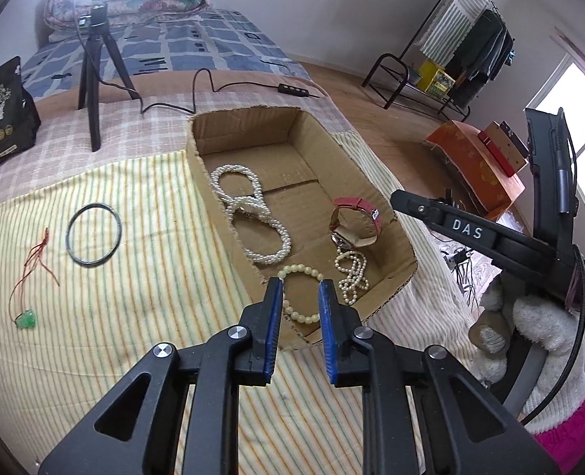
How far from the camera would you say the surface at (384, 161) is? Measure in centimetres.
110
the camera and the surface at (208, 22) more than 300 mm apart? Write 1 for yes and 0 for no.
1
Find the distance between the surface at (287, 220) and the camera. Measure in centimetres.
28
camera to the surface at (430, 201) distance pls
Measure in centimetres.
16
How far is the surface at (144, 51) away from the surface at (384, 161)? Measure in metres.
1.10
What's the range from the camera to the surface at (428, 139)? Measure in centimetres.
138
